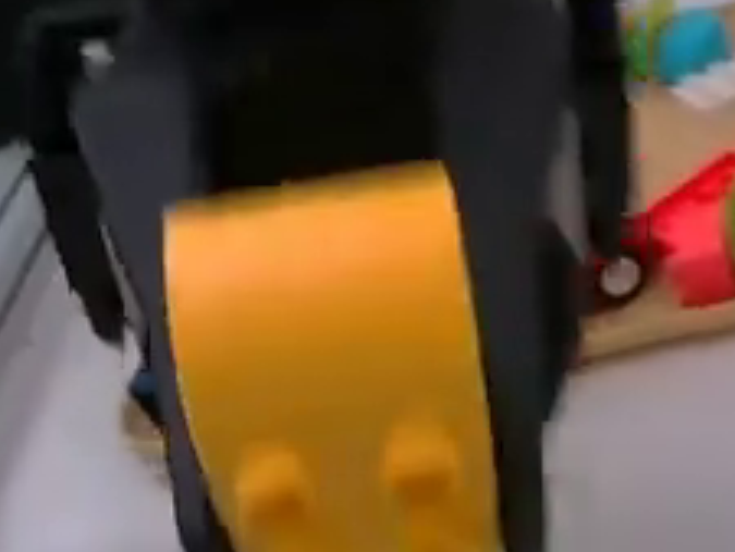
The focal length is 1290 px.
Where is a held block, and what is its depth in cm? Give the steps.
Position in the image: (328, 387)
Opposite edges: (184, 414), (481, 366)
Span in pixels = √((481 - 184)² + (414 - 366)²) = 301 px
Physical span ≈ 3.2 cm
Depth = focal length × physical span / span in pixels = 1290 × 3.2 / 301 = 13.7 cm
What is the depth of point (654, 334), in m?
0.503
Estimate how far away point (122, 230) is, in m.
0.175
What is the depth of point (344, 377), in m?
0.136
